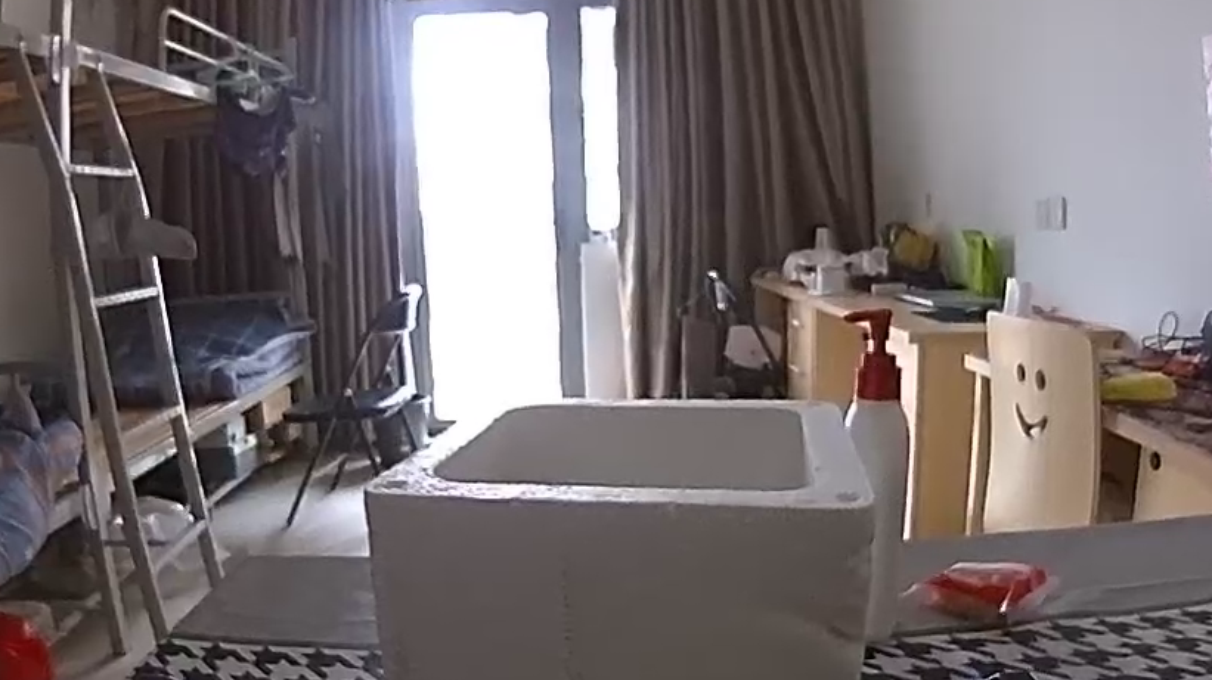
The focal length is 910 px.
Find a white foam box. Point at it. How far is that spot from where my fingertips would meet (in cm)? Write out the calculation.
Where the fingertips would meet: pixel (580, 652), depth ≈ 13.1 cm
White foam box: pixel (619, 596), depth ≈ 30.6 cm
Forward = object depth - fingertip depth = 30.6 - 13.1 = 17.5 cm
Right of the fingertips ≈ 1.3 cm
Down from the fingertips ≈ 2.7 cm
Straight-line distance = √(forward² + right² + down²) = √(17.5² + 1.3² + 2.7²) = 17.8 cm
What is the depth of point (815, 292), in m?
2.95
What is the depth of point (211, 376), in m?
3.06
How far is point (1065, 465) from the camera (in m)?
1.23
